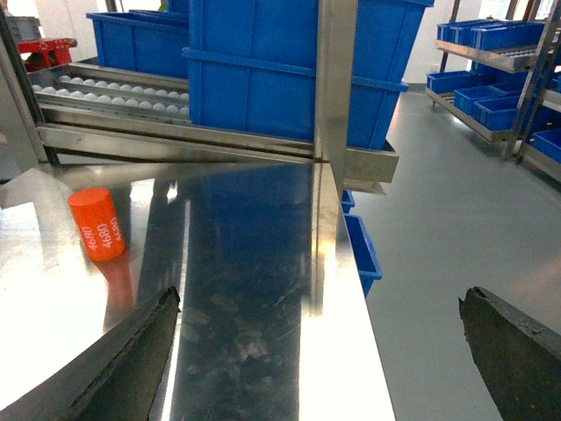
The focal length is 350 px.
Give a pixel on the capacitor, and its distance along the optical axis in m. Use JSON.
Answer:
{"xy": [97, 224], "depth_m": 0.427}

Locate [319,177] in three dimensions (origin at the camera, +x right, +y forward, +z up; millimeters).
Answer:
(75, 685, 63)

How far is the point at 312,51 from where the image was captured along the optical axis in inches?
28.47

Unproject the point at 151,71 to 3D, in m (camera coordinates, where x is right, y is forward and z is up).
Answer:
(-0.436, 1.197, 0.470)

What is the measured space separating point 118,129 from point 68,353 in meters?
0.560

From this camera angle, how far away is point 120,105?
94.8cm

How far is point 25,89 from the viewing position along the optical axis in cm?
69.6

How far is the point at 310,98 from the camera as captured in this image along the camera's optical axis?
76.8 centimetres

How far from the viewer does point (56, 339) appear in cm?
34.3

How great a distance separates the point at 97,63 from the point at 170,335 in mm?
1399

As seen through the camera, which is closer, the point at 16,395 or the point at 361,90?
the point at 16,395

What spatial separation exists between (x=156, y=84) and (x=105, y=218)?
33.40 inches

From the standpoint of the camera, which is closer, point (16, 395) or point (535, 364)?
point (535, 364)

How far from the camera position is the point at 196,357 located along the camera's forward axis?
325mm

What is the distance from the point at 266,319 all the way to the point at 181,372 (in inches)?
3.83

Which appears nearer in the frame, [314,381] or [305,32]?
[314,381]

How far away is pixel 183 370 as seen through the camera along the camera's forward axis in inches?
12.30

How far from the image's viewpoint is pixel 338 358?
32.4 centimetres
